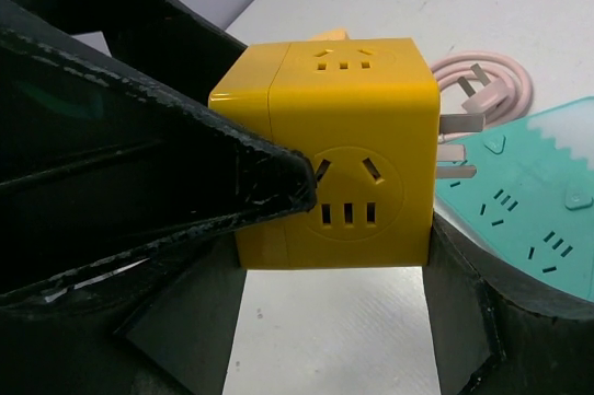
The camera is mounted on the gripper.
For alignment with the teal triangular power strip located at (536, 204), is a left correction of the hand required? No.
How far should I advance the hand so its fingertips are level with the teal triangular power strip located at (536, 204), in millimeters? 72 mm.
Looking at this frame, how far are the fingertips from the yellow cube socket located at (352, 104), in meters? 0.056 m.
